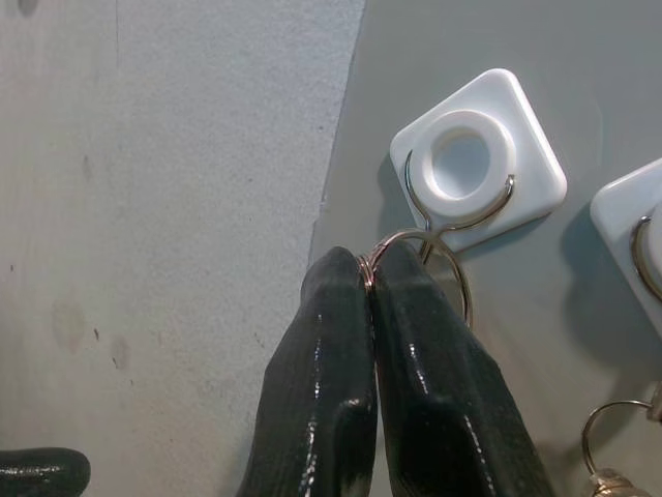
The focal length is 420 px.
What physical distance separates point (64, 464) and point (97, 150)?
0.232 metres

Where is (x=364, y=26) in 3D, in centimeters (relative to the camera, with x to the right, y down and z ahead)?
(1.2, -7.6, 14.4)

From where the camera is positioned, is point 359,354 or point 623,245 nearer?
point 359,354

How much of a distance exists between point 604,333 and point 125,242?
271 millimetres

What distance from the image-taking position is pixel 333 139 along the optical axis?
15.5cm

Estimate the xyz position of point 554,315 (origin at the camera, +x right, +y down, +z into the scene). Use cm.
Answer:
(5.5, 1.7, 10.3)

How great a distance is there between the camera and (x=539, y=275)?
105mm

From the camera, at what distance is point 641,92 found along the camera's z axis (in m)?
0.090

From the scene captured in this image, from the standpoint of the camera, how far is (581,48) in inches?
3.83

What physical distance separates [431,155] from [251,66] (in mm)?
107

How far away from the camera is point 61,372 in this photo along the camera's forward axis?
0.378 metres

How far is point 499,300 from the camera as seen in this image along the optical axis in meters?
0.112

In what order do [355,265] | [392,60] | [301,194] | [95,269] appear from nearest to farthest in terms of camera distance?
[355,265] < [392,60] < [301,194] < [95,269]

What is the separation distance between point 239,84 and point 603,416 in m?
0.182

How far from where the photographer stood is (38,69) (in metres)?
0.411

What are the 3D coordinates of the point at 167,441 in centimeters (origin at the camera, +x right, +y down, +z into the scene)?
(-9.6, 11.5, 24.8)

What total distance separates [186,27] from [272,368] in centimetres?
21.8

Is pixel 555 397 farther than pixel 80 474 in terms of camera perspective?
No

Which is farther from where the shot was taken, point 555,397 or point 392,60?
point 392,60

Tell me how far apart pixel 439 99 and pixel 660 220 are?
0.208 feet

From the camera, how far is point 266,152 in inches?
7.14

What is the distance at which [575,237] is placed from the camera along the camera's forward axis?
100mm

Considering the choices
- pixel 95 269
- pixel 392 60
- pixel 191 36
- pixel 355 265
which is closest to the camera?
pixel 355 265
